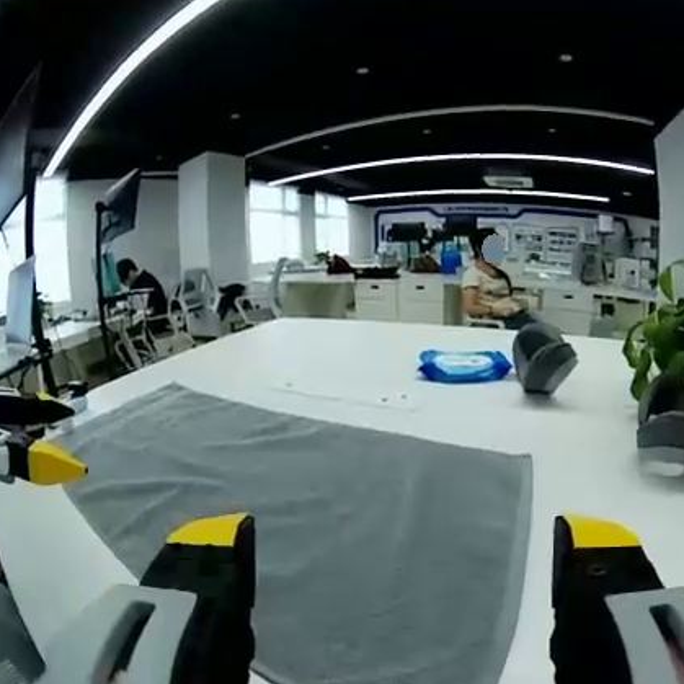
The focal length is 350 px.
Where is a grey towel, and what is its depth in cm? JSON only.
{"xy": [392, 536], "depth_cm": 28.4}
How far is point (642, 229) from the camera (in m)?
4.633
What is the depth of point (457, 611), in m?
0.204
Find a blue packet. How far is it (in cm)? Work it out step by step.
Position in the image: (438, 364)
Edge pixels: (420, 365), (511, 368)
Size in pixels = sqrt((511 - 420)^2 + (368 - 365)^2) = 91 px
Real size ≈ 17.9 cm
Depth = focal length * real size / size in pixels = 350 * 17.9 / 91 = 68.8 cm
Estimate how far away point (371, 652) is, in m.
0.172
